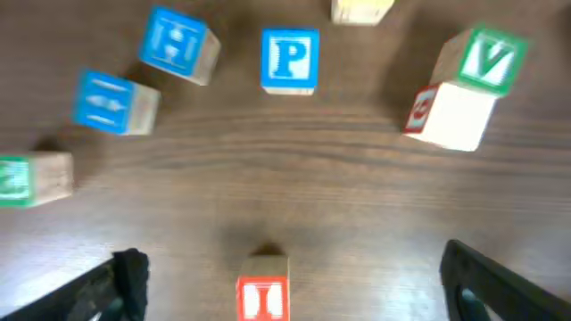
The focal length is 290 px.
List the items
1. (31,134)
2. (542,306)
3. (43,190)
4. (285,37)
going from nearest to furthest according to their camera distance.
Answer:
(542,306), (285,37), (43,190), (31,134)

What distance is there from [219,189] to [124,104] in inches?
3.02

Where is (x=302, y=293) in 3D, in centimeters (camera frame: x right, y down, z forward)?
(1.2, 9.3, 20.1)

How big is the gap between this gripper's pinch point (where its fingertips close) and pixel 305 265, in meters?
0.112

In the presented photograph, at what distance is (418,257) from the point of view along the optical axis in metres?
0.196

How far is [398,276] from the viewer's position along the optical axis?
0.197 meters

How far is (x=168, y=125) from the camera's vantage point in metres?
0.192

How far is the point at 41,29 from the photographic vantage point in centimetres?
18.9

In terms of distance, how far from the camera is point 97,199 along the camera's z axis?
0.654ft

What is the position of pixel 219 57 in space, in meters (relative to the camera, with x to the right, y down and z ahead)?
(-0.043, -0.067, 0.187)

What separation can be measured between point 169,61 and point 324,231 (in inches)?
5.57

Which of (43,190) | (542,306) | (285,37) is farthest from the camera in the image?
(43,190)

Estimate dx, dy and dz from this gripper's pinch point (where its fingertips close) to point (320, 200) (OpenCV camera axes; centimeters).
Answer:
(2.4, -0.8, 9.9)

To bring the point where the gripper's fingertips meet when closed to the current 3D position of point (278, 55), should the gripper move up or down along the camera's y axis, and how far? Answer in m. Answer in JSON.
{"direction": "up", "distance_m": 0.090}

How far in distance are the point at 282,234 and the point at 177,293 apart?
87 mm

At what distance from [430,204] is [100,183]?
8.84 inches

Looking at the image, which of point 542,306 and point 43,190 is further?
point 43,190

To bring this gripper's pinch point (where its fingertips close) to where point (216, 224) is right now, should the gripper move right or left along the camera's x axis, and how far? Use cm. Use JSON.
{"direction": "left", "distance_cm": 4.7}

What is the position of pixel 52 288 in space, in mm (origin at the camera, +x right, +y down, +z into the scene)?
(-169, 92, 207)

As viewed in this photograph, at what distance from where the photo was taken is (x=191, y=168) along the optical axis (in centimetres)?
19.5

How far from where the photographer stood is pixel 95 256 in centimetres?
20.4

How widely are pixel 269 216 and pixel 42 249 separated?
165mm

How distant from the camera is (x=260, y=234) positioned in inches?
7.79

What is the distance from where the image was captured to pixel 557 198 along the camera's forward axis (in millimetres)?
188

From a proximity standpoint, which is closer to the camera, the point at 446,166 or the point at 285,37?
the point at 285,37

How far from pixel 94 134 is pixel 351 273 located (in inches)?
7.86

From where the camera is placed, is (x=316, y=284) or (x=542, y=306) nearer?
(x=542, y=306)
